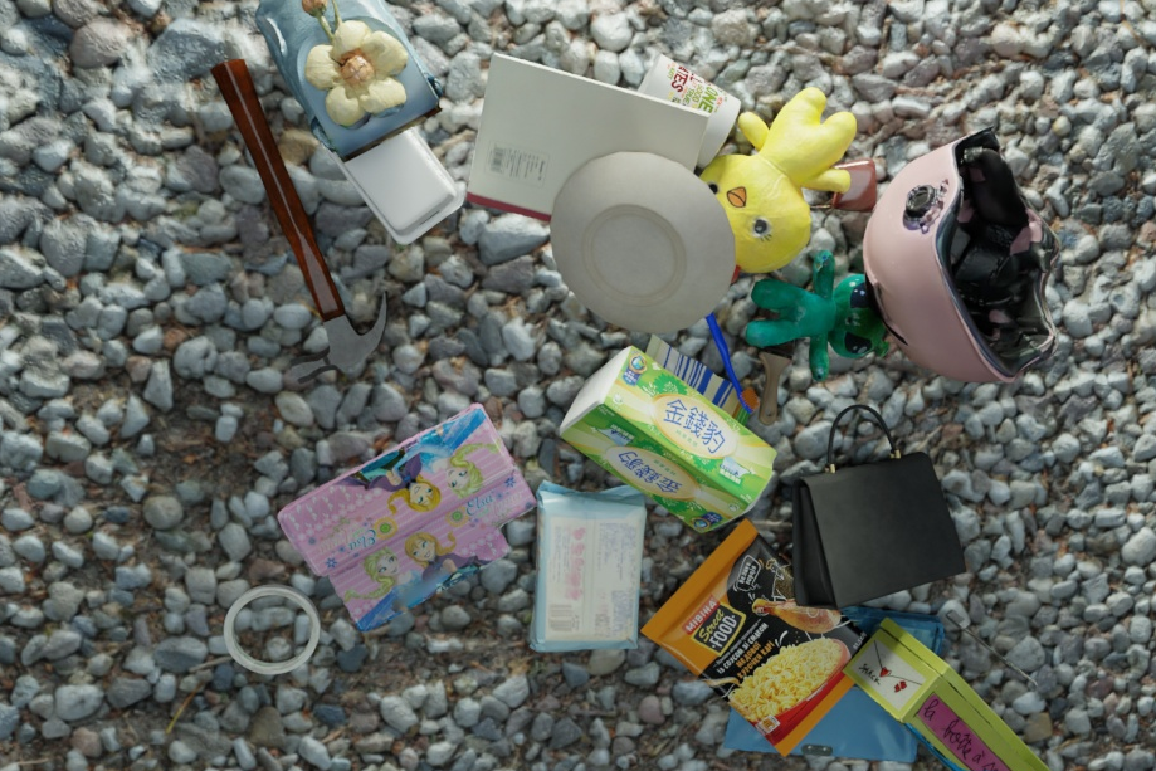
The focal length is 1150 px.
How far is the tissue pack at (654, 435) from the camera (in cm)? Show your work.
Edge pixels: (588, 378), (760, 495)
Physical span parallel to the image plane ~ 21.2 cm
Apparent span = sqrt((760 - 588)**2 + (495 - 378)**2) = 208 px
Depth = focal length * physical span / apparent span = 1150 * 21.2 / 208 = 117.2 cm
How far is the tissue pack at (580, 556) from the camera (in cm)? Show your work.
Edge pixels: (592, 493), (583, 650)
Physical span parallel to the image plane ~ 16.3 cm
Apparent span = sqrt((592 - 583)**2 + (650 - 493)**2) = 157 px
Depth = focal length * physical span / apparent span = 1150 * 16.3 / 157 = 119.4 cm
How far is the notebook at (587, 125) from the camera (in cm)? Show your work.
Edge pixels: (478, 122), (692, 175)
Physical span parallel to the image plane ~ 21.1 cm
Apparent span = sqrt((692 - 478)**2 + (175 - 122)**2) = 220 px
Depth = focal length * physical span / apparent span = 1150 * 21.1 / 220 = 110.3 cm
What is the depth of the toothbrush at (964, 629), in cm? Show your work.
Edge pixels: (950, 610), (1035, 690)
Physical span parallel to the image plane ~ 12.4 cm
Apparent span = sqrt((1035 - 950)**2 + (690 - 610)**2) = 117 px
Depth = focal length * physical span / apparent span = 1150 * 12.4 / 117 = 121.9 cm
